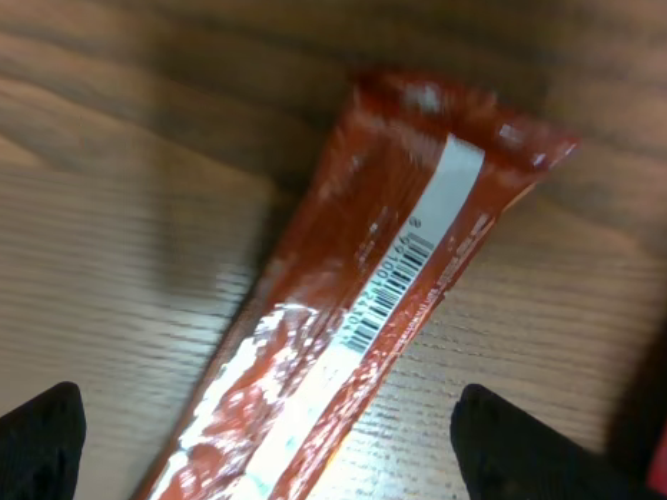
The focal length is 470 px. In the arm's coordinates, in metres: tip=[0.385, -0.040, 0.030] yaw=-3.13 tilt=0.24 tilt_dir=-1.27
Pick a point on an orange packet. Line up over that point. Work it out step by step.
Orange packet: at (435, 158)
Where the gripper would land: (270, 351)
Error right in the image ≈ 0.038 m
Error up in the image ≈ 0.051 m
Image right, in the arm's axes = (cos(yaw), sin(yaw)) = (cos(-3.13), sin(-3.13)) = (-1.000, -0.012)
Image up, in the arm's axes = (-sin(yaw), cos(yaw)) = (0.012, -1.000)
Move = error right * image right + error up * image up = 0.038 * (-1.000, -0.012) + 0.051 * (0.012, -1.000) = (-0.037, -0.051) m
New position = tip + move = (0.385, -0.040) + (-0.037, -0.051) = (0.348, -0.091) m
Length of the move = sqrt((-0.037)^2 + (-0.051)^2) = 0.063 m
Lined up to begin with (within 0.02 m)? 0.063 >= 0.02, so no
